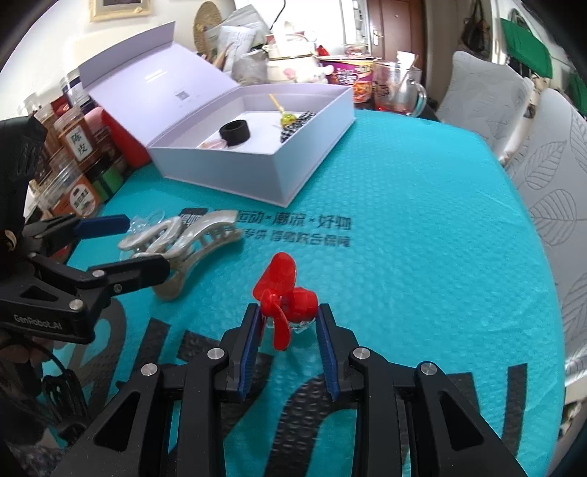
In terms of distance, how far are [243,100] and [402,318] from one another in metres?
0.44

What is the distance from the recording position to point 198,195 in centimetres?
24.8

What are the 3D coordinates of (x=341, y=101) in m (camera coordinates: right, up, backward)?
(0.069, 0.192, -0.241)

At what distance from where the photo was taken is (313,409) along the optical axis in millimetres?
109

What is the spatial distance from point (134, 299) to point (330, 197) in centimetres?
21.0

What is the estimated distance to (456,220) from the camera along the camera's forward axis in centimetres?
16.9

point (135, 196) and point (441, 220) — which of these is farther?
point (135, 196)

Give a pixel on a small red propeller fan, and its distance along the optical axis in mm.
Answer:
(284,294), 109 mm

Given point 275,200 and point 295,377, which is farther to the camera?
point 275,200

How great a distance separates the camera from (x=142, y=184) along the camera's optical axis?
0.31 metres

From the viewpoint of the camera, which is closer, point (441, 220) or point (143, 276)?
point (143, 276)

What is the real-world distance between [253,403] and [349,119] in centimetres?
34.6

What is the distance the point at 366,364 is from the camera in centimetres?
6.9

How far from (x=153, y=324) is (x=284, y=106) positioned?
1.247 ft

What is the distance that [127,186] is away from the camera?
0.32m

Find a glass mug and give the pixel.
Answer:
(398, 90)

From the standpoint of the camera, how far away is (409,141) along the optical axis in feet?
0.82

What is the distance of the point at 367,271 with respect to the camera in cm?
15.9

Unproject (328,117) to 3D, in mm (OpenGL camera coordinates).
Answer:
(46, 153, -226)
